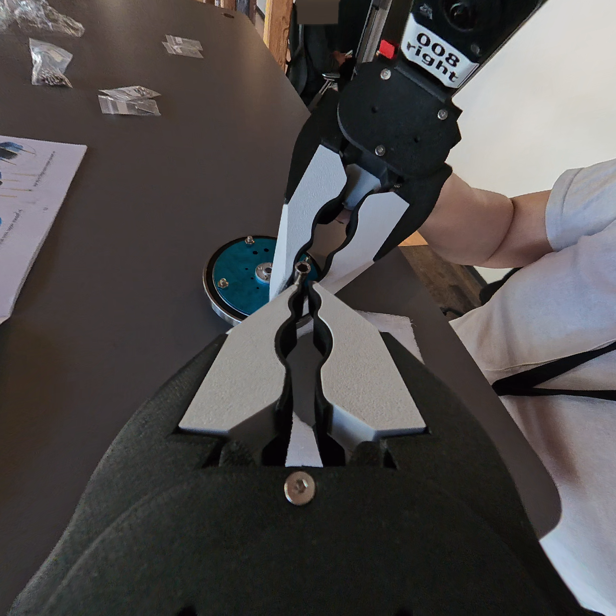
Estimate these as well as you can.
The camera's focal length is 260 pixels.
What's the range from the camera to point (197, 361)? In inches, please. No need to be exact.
Roughly 3 inches.

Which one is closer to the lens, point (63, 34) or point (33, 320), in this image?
Point (33, 320).

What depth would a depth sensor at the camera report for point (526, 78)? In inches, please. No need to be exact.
Roughly 68 inches.

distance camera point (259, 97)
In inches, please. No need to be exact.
Roughly 18 inches.

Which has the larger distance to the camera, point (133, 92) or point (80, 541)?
Point (133, 92).

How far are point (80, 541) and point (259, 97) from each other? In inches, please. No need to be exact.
Roughly 23 inches.

